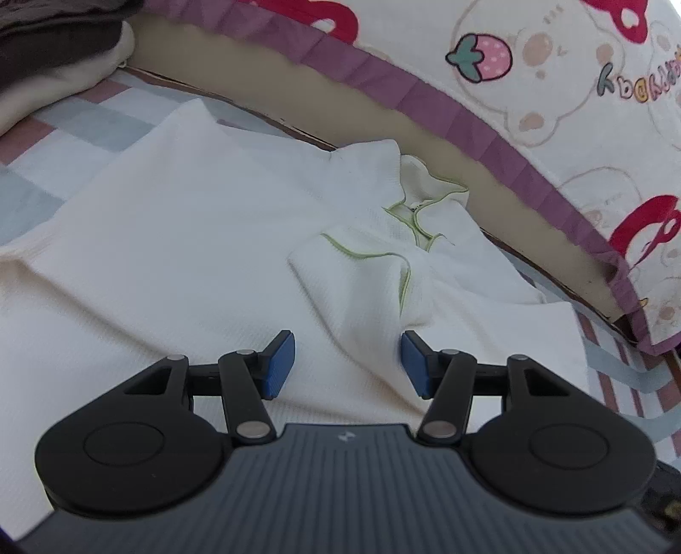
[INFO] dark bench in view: No
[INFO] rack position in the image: No rack in this image
